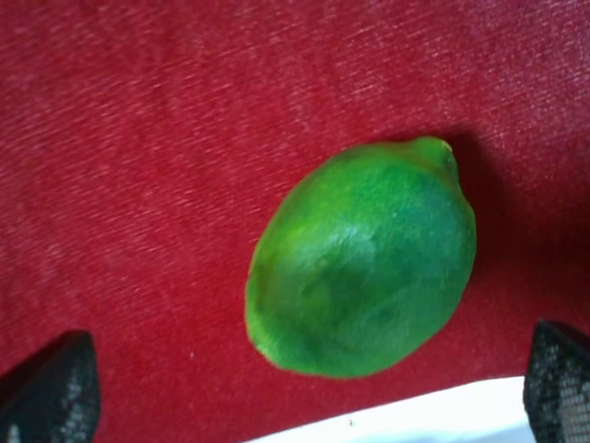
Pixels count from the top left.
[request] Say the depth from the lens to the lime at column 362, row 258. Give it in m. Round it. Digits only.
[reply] 0.15
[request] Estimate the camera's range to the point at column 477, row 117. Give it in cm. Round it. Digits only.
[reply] 20
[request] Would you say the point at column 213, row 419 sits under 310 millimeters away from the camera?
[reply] yes
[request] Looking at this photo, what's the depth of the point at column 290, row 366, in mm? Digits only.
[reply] 174
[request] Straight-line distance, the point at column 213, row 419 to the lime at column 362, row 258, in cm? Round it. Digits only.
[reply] 13
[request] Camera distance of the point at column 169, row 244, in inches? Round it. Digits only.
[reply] 9
